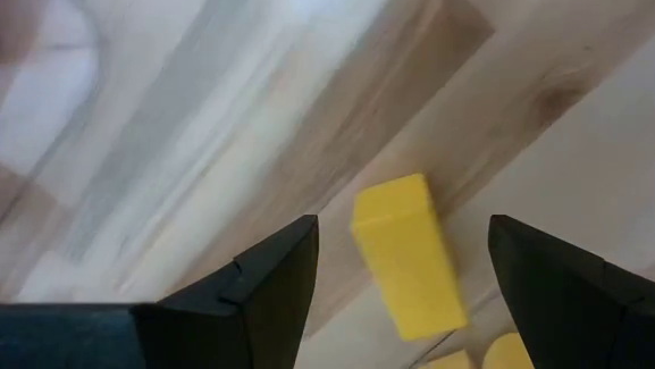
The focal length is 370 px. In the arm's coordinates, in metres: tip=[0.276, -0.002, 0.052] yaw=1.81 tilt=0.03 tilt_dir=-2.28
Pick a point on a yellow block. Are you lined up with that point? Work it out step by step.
Yellow block: pixel (397, 232)
Spot straight below the gripper: (395, 194)
Offset right in the image ≈ 0.000 m
Offset up in the image ≈ -0.011 m
Image right, in the arm's axes = (cos(yaw), sin(yaw)) = (cos(1.81), sin(1.81)) = (-0.237, 0.972)
Image up, in the arm's axes = (-sin(yaw), cos(yaw)) = (-0.972, -0.237)
Move = offset right × image right + offset up × image up = 0.000 × (-0.237, 0.972) + (-0.011) × (-0.972, -0.237) = (0.011, 0.003) m
New position = tip + move = (0.276, -0.002) + (0.011, 0.003) = (0.287, 0.001) m
Distance to move = √(0.011² + 0.003²) = 0.011 m
Lined up (within 0.02 m)? 0.011 < 0.02, so yes
